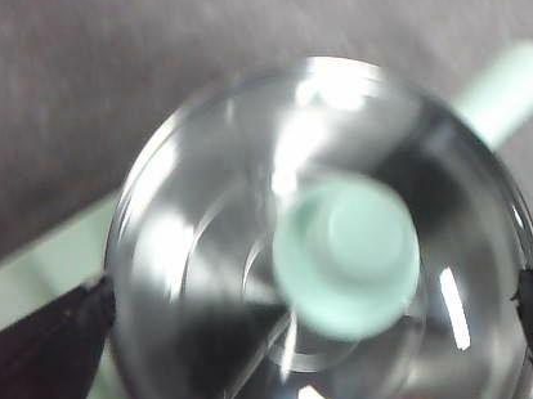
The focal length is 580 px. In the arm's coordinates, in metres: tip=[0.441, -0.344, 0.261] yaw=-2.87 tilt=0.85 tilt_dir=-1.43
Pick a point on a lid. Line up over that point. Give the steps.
Lid: at (271, 355)
Going straight down, the gripper lands at: (275, 367)
Error right in the image: about -0.002 m
Error up in the image: about 0.005 m
Image right, in the arm's axes = (cos(yaw), sin(yaw)) = (cos(-2.87), sin(-2.87)) = (-0.963, -0.268)
Image up, in the arm's axes = (-sin(yaw), cos(yaw)) = (0.268, -0.963)
Move = error right * image right + error up * image up = -0.002 * (-0.963, -0.268) + 0.005 * (0.268, -0.963) = (0.003, -0.004) m
Goal = tip + move = (0.441, -0.344) + (0.003, -0.004) = (0.444, -0.348) m
Length of the move = sqrt(0.003^2 + (-0.004)^2) = 0.005 m
Lined up before the move (within 0.02 m)? 0.005 < 0.02, so yes
